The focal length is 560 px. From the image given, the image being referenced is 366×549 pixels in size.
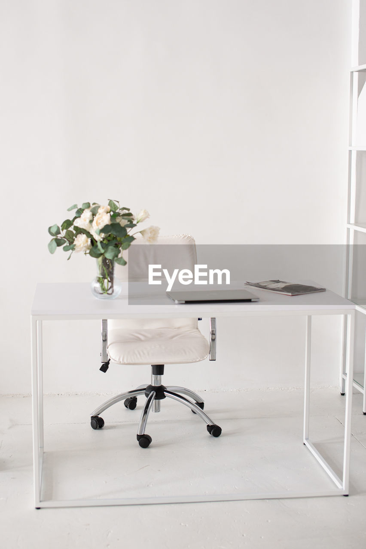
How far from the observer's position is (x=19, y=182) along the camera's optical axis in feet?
10.8

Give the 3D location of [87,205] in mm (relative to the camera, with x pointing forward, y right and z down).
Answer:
(2336, -402, -290)

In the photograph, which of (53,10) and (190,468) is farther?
(53,10)

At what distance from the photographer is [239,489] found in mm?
2398

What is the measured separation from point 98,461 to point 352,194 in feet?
7.07

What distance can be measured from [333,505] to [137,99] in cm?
239

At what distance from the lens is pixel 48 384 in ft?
11.4

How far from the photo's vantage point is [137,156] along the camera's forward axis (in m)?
3.32

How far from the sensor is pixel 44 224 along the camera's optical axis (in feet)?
10.9

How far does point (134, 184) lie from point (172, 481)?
173cm

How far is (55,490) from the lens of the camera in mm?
2379

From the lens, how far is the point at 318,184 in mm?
3469

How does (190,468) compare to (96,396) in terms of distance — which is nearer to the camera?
(190,468)

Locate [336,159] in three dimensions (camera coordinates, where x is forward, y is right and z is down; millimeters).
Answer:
(3459, 954, -716)

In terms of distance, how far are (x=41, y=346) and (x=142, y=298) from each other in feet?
1.85

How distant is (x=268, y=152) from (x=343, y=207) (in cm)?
60

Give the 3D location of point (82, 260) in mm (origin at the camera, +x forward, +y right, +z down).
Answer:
(3387, -612, -88)

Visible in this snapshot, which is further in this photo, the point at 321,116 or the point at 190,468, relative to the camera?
the point at 321,116

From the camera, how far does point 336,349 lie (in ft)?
11.9

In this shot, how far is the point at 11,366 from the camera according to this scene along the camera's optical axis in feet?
11.3

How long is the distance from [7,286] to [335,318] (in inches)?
81.7
